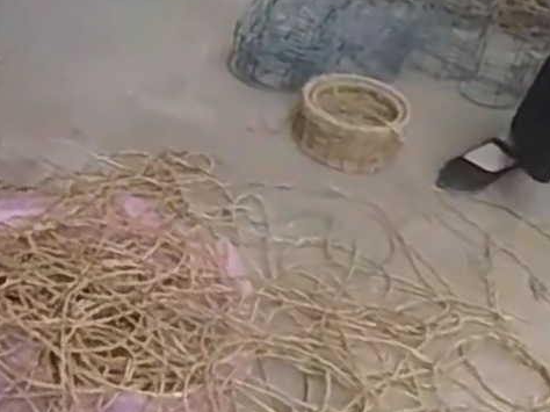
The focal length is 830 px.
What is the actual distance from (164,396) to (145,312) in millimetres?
153

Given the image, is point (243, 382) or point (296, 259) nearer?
point (243, 382)

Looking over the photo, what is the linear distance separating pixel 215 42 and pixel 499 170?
0.815 m

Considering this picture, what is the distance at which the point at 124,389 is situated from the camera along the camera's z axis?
3.590 ft

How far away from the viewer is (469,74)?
6.870ft

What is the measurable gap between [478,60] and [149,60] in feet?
2.706

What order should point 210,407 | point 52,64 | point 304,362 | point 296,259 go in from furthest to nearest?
point 52,64, point 296,259, point 304,362, point 210,407

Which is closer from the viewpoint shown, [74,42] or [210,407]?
[210,407]

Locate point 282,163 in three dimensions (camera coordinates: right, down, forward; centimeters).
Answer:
(1.2, -8.7, 168.4)

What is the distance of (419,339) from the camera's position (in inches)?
53.01

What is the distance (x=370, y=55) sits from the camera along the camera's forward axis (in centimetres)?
199.5

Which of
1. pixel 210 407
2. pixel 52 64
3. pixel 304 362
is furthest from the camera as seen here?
pixel 52 64

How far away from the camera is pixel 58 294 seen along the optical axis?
1.183 meters

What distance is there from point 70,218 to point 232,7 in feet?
3.679

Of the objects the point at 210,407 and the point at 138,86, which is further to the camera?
the point at 138,86

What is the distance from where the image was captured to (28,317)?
1.128 m

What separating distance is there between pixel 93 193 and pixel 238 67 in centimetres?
65.3

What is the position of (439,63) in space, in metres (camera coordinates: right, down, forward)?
(0.395, -0.349, 2.072)

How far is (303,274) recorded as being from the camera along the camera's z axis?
4.660 ft

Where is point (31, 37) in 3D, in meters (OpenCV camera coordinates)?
(-0.586, -0.406, 1.940)

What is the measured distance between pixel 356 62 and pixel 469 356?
0.873m

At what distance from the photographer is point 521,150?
1658 millimetres

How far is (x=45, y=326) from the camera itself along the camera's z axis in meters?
1.122
